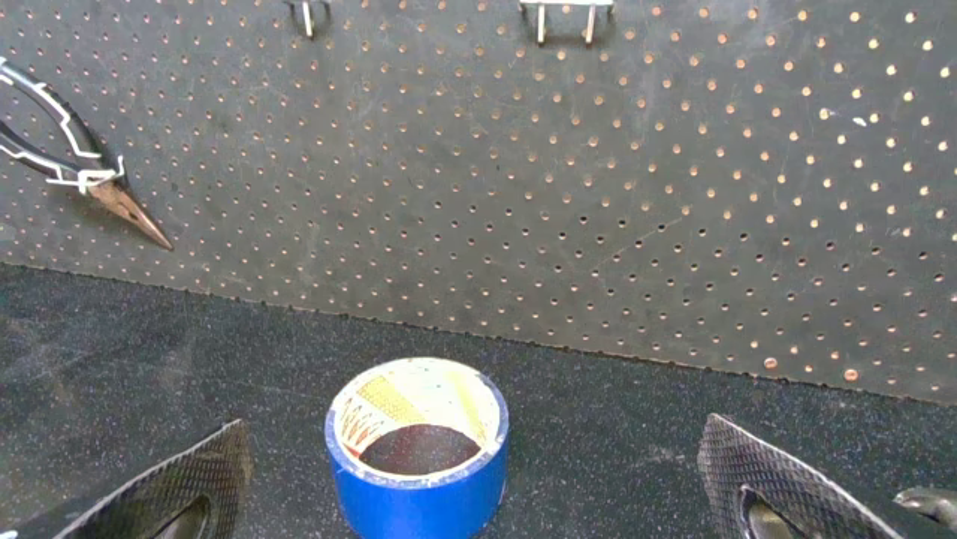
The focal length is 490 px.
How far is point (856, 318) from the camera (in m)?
0.317
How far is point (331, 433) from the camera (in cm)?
23.6
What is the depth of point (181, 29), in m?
0.344
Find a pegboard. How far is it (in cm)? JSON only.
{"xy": [663, 193], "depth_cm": 31.4}
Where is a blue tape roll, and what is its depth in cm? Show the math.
Pixel: (440, 503)
Edges: (328, 448), (506, 448)
Apparent size = 506 - 328 = 178 px
Real size ≈ 8.5 cm
Depth = focal length · real size / apparent size = 490 · 8.5 / 178 = 23.4 cm
